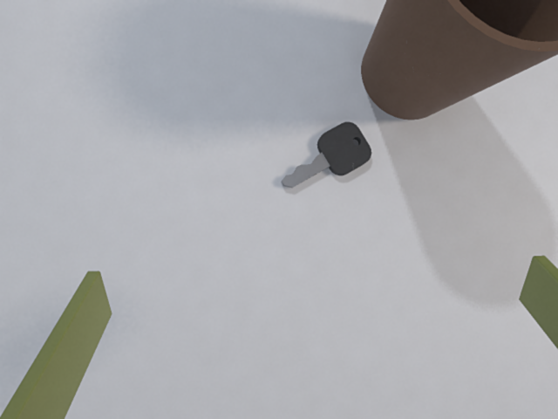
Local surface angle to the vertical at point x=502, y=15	7 degrees
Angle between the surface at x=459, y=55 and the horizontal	83 degrees
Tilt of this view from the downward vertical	12 degrees
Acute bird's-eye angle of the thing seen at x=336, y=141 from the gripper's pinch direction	29 degrees
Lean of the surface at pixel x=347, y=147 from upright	90 degrees
